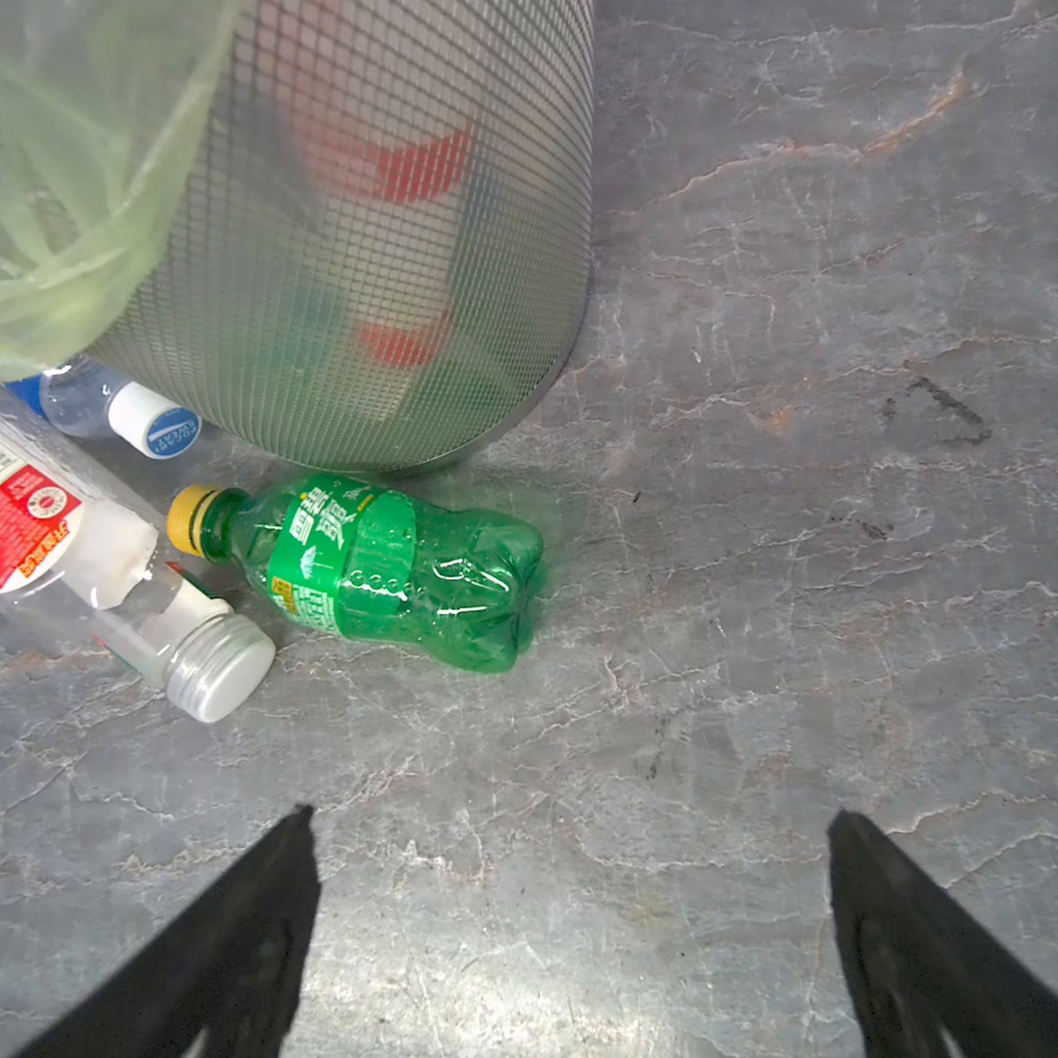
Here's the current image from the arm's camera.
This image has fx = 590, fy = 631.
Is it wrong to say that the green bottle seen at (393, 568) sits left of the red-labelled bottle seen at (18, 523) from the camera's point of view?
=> yes
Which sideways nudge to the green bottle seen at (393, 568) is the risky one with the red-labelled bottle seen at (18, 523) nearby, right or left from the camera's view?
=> left
